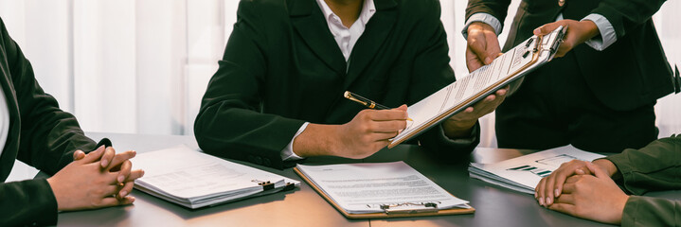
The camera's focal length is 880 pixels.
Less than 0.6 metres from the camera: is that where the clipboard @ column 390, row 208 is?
No.

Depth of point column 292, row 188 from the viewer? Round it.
Approximately 1.6 metres.

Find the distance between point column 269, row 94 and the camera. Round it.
Approximately 2.2 metres.

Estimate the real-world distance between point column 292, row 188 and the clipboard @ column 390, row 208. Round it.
Approximately 0.2 metres.

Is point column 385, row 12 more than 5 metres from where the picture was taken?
No.

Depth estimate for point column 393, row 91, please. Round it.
Approximately 2.2 metres.

